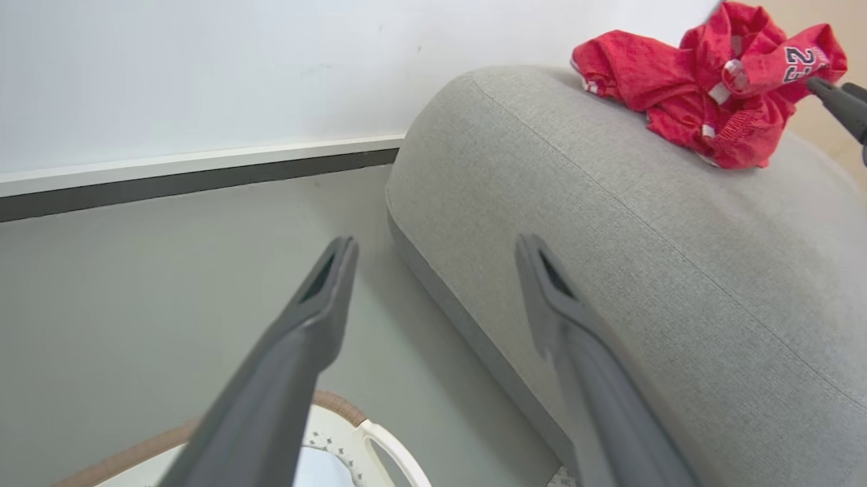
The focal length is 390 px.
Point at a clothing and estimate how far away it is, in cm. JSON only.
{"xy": [715, 88], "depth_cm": 40.1}
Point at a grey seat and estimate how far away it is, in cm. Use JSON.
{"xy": [719, 259], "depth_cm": 32.8}
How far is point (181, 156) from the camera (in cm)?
55.6
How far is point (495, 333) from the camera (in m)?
0.459
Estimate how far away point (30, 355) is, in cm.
37.9
